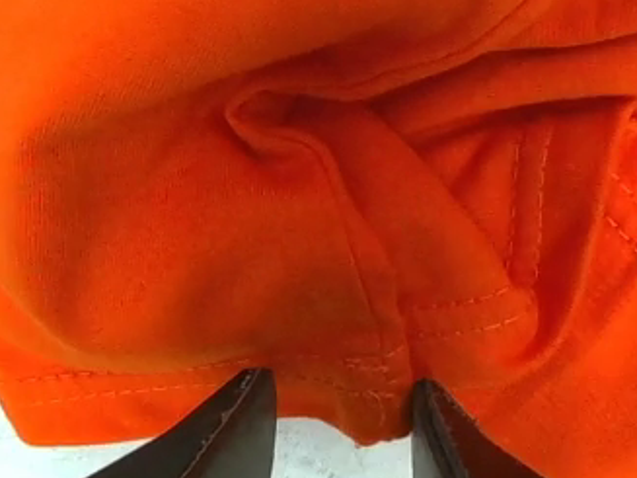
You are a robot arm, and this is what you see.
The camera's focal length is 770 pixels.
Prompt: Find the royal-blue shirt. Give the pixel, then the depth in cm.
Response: No royal-blue shirt in view, so I can't say.

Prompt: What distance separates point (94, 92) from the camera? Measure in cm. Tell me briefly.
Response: Approximately 11.3 cm.

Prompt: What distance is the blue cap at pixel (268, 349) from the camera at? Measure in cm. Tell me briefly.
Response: I can't tell, because I don't see any blue cap.

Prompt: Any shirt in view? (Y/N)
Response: Y

